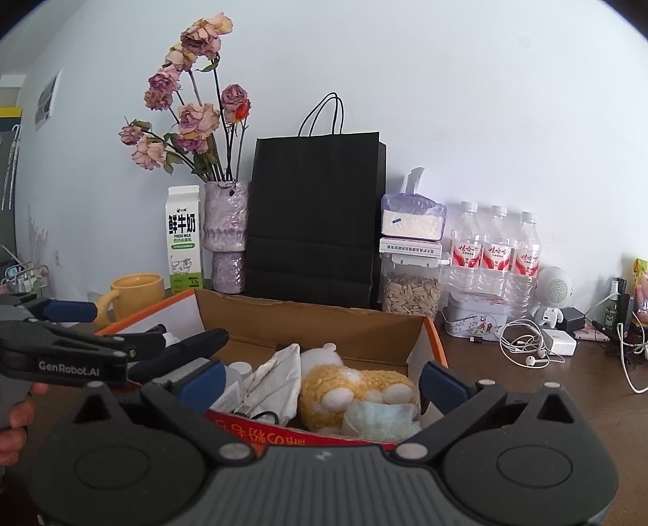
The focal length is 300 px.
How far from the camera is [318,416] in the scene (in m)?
0.22

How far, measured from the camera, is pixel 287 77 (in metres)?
0.57

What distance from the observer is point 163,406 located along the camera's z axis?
0.07 m

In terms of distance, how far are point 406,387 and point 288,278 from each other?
0.38 meters

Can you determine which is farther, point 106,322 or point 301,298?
point 301,298

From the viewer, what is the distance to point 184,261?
1.920 feet

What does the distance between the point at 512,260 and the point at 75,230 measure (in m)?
1.60

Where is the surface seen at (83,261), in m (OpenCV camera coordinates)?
(-1.081, -0.137, 1.024)

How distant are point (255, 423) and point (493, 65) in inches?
28.91

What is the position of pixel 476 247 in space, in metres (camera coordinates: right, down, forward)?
(0.284, -0.083, 0.509)

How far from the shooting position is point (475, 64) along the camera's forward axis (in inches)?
17.26

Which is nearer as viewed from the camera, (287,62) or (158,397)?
(158,397)

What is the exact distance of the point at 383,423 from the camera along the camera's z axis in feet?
0.61

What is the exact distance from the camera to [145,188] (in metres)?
0.79

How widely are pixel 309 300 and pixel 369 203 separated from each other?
0.21 metres

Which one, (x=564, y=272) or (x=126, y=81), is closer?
(x=564, y=272)

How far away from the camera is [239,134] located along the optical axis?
2.064 ft

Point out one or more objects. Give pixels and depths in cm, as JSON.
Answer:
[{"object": "yellow-and-white plush toy", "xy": [357, 388], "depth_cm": 22.9}, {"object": "seed jar", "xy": [411, 293], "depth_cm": 49.5}, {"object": "pale face mask", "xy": [380, 416], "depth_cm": 19.1}, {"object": "tin", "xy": [476, 318], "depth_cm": 45.2}, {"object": "crumpled white cloth", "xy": [271, 380], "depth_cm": 26.5}]
